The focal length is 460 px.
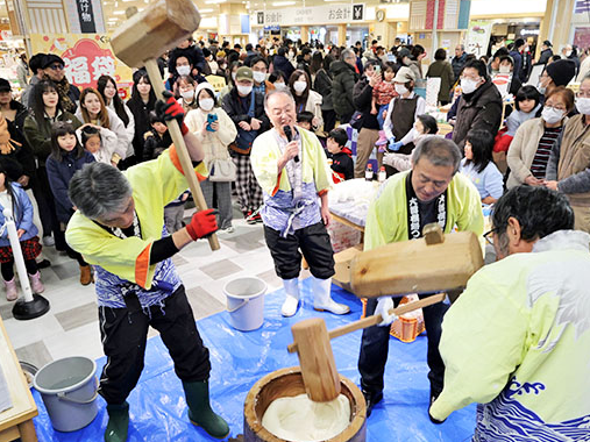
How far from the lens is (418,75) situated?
10.1 m

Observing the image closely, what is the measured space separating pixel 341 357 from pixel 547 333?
2.20 metres

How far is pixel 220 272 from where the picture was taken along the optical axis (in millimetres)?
4525

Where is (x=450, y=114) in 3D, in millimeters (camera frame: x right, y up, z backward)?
(2258, 1539, -6533)

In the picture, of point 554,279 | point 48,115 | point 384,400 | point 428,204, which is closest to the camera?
point 554,279

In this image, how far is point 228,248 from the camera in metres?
5.07

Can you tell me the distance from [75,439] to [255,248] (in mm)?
2762

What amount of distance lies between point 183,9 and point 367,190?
2.88 m

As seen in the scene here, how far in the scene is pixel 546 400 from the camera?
1201 mm

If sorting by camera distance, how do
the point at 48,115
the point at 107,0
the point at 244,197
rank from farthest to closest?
the point at 107,0, the point at 244,197, the point at 48,115

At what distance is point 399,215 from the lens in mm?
2281

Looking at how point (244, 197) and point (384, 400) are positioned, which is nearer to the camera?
point (384, 400)

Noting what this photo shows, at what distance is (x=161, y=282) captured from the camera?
2288 mm

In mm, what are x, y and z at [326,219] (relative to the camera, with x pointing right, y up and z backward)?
(250, 13, -3586)

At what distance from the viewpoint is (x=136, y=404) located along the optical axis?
2821 millimetres

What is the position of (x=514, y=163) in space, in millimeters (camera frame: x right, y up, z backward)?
(2033, 532, -4138)

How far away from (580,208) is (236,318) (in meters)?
2.86

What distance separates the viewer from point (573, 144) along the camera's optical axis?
3.51m

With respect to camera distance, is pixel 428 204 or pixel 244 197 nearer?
pixel 428 204

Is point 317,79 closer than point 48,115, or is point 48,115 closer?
point 48,115

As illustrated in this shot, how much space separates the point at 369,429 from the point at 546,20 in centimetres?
2063

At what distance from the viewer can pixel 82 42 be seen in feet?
21.2

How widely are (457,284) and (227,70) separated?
9466 mm
